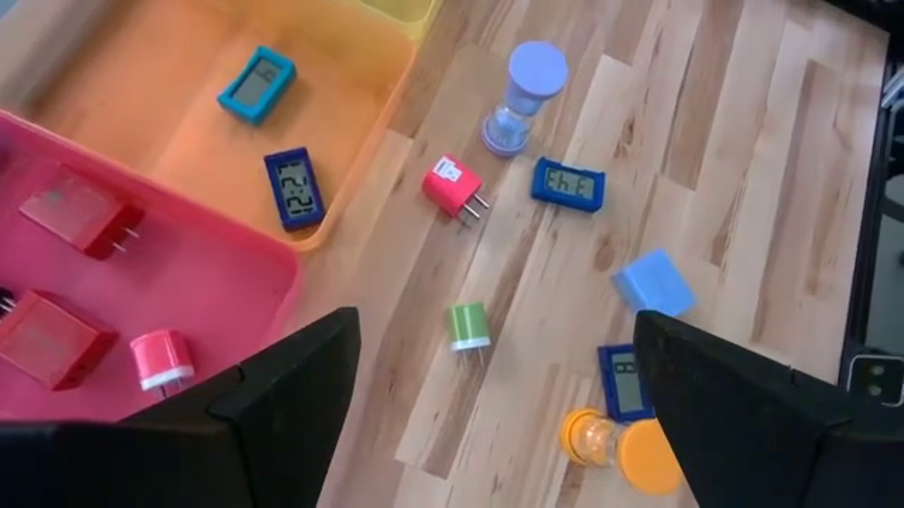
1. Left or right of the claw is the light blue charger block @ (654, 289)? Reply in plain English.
The lateral correction needed for the light blue charger block @ (654, 289) is to the right.
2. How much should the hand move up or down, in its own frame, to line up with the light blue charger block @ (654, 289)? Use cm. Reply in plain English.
The up/down offset of the light blue charger block @ (654, 289) from the tool axis, in gripper coordinates, is 10.0 cm down.
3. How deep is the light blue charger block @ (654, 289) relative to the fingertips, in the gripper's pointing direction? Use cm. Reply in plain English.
The forward offset of the light blue charger block @ (654, 289) from the gripper's fingertips along the gripper's pointing direction is 25.4 cm.
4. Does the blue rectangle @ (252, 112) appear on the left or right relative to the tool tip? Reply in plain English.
Aligning the TCP with the blue rectangle @ (252, 112) requires a shift to the left.
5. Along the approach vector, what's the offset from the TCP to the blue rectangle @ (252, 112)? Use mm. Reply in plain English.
Looking down the gripper's axis, the fingertips are behind the blue rectangle @ (252, 112) by 289 mm.
